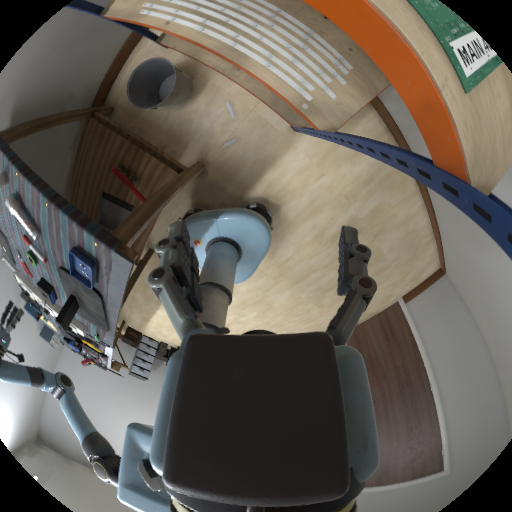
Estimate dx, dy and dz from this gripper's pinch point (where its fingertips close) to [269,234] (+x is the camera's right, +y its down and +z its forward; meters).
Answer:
(0.059, -0.092, 0.783)

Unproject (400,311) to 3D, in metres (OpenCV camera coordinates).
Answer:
(1.586, 0.609, 1.597)

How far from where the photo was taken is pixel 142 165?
729 millimetres

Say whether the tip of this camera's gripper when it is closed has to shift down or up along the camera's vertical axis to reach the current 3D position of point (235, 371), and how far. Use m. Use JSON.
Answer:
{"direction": "down", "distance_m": 0.035}

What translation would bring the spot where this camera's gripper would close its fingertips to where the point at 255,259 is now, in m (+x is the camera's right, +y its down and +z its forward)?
(-0.010, 0.033, 0.872)

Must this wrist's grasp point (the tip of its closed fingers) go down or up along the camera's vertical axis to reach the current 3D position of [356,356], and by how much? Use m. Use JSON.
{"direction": "down", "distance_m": 0.045}

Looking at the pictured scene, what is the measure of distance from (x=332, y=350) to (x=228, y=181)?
1.075 metres

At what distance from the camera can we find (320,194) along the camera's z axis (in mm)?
1027

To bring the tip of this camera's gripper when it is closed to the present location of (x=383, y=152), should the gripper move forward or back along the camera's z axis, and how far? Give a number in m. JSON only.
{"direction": "forward", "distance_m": 0.029}

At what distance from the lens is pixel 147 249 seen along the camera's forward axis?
4.357 ft

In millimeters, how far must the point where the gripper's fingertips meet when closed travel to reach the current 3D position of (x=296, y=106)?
419

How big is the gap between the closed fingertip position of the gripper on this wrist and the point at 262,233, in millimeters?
773

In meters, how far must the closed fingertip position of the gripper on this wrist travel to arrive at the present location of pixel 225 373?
0.121

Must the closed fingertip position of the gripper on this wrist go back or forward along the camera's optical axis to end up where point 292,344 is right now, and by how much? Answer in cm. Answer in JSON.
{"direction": "back", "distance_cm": 11.2}

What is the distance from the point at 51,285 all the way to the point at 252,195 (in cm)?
110.3

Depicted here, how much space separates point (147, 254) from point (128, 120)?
94.7cm

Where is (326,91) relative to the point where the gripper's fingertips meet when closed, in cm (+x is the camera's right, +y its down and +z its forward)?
(16.6, -38.9, 17.3)

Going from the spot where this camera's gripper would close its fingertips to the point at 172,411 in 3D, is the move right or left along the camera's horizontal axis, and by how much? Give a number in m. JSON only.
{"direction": "left", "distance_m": 0.022}

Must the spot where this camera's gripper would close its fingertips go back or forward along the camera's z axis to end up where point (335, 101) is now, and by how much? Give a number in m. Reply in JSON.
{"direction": "forward", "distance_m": 0.188}

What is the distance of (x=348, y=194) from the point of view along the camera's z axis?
1011mm
